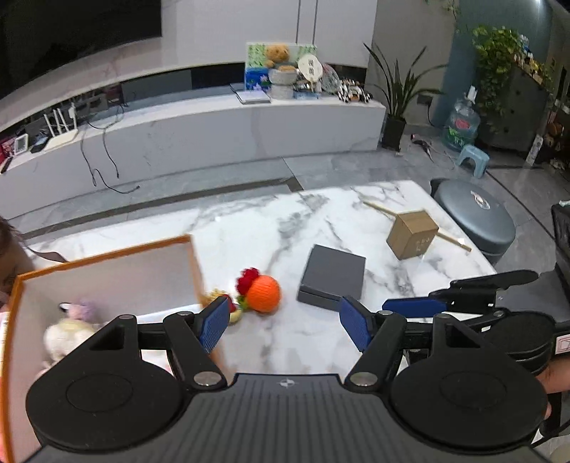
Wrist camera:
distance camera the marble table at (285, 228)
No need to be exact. 42 centimeters.
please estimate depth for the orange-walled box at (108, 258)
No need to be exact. 21 centimeters.
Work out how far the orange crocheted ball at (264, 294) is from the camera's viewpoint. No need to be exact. 29 centimeters.
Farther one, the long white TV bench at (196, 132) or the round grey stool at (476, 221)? The long white TV bench.
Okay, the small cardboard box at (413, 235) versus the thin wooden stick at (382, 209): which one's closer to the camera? The small cardboard box.
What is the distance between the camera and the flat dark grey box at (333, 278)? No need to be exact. 31 centimeters.
